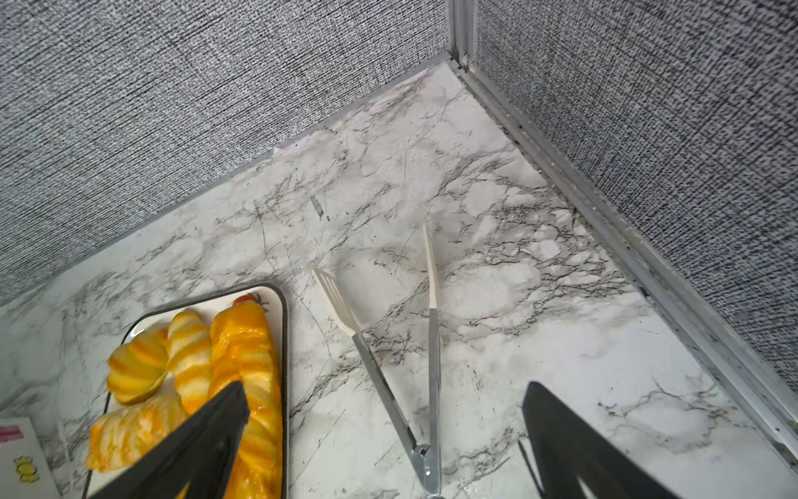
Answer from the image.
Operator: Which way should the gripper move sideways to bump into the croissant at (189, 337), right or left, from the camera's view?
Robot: left
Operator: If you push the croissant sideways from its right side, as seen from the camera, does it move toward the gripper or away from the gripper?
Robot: away from the gripper
